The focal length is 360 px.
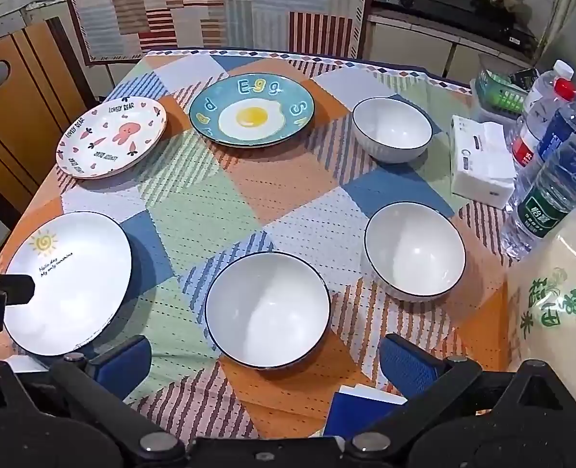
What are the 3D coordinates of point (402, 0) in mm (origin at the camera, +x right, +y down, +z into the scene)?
(458, -916, 1140)

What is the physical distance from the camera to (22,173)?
62.8 cm

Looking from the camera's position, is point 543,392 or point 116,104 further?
point 116,104

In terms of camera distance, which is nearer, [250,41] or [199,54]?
[199,54]

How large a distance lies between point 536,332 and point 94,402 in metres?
0.350

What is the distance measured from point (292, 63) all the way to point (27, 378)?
727mm

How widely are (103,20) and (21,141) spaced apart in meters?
1.124

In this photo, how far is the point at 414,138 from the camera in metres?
0.503

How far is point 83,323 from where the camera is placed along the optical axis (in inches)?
14.56

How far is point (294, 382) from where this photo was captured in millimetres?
345

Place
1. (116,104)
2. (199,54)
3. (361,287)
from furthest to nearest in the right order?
(199,54) > (116,104) > (361,287)

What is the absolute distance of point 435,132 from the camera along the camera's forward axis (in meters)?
0.568

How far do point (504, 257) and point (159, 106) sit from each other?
0.581 m

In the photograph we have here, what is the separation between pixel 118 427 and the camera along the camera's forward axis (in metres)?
0.056

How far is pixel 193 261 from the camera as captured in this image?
1.406ft

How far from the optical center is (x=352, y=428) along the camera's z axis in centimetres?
31.3

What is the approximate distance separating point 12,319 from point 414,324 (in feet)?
1.615

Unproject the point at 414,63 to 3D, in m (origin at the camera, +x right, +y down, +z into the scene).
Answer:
(0.524, -0.705, 1.303)

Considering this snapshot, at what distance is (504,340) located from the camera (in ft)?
1.190

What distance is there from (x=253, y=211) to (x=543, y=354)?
0.379 m

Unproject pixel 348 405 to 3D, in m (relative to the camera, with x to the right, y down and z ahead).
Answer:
(0.062, 0.169, 0.327)

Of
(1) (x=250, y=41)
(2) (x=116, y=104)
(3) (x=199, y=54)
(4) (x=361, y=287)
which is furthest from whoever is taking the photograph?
(1) (x=250, y=41)

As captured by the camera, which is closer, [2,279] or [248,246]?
[2,279]
